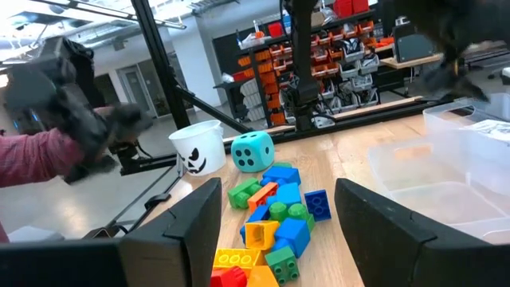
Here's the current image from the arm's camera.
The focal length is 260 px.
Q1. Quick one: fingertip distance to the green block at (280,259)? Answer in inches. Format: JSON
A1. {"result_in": 8.7}

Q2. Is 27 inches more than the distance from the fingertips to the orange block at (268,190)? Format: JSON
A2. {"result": true}

